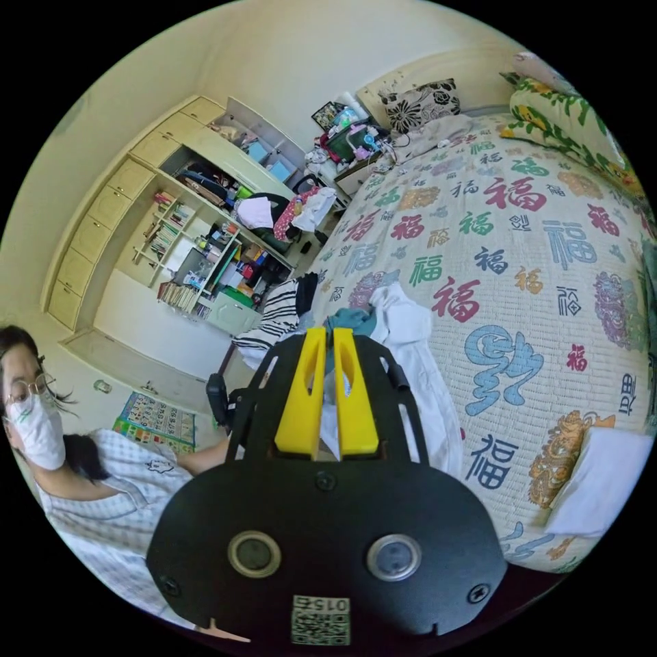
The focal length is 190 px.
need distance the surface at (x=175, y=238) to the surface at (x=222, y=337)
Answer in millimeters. approx 1417 mm
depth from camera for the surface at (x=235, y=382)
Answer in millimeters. About 2103 mm.
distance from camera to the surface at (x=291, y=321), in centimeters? 68.7 cm or so.
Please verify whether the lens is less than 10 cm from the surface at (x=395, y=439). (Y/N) Y
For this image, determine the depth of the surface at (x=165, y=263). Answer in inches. About 66.7 in.
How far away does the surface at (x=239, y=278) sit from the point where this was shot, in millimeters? The surface at (x=239, y=278) sits about 2121 mm away.
